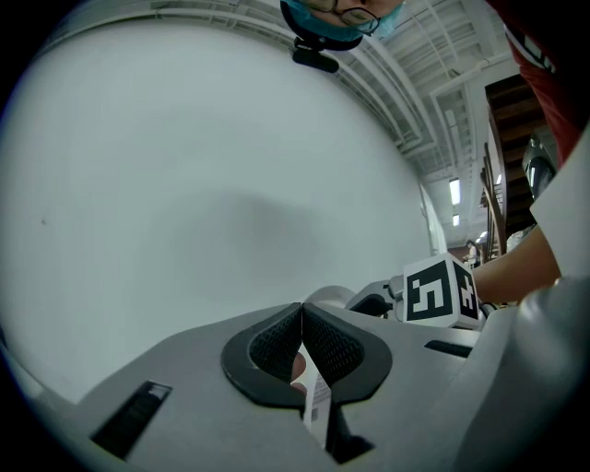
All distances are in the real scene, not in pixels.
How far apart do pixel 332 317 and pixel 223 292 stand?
0.220 m

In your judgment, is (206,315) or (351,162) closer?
(206,315)

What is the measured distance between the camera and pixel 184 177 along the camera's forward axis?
224mm

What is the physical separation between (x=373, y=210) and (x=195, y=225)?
60.8 cm

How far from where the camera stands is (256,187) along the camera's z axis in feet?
0.981

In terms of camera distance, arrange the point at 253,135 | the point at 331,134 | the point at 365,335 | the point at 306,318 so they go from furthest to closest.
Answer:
the point at 331,134, the point at 253,135, the point at 306,318, the point at 365,335

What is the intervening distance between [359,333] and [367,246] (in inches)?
18.57

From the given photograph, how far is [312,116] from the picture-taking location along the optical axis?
1.570 ft

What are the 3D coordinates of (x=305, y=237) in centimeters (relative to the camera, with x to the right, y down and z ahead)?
(2.2, 0.5, 34.1)

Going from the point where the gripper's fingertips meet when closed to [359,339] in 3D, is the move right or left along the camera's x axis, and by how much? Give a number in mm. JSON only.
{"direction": "right", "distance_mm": 23}

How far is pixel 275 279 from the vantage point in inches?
11.28

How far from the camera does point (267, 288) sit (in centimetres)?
27.5

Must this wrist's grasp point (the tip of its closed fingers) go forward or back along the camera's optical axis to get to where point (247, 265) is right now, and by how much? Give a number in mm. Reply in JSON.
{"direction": "forward", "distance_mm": 153}

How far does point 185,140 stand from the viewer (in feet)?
0.755

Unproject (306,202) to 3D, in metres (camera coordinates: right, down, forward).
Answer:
(0.026, -0.087, 0.363)

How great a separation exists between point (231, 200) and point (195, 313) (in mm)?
224

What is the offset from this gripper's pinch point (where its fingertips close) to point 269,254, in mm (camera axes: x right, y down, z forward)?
(-65, -12, 180)

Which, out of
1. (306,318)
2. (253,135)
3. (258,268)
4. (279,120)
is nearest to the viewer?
(306,318)

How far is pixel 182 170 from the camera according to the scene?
222 millimetres

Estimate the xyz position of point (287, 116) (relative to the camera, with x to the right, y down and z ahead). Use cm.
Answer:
(-3.4, -41.8, 40.4)

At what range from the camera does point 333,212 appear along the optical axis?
409mm

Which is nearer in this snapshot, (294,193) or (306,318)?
(306,318)

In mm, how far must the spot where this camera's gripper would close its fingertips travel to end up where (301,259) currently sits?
217

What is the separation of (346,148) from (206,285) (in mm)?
684

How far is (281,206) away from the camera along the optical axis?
0.323 m

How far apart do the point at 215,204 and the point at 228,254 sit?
10.3 cm
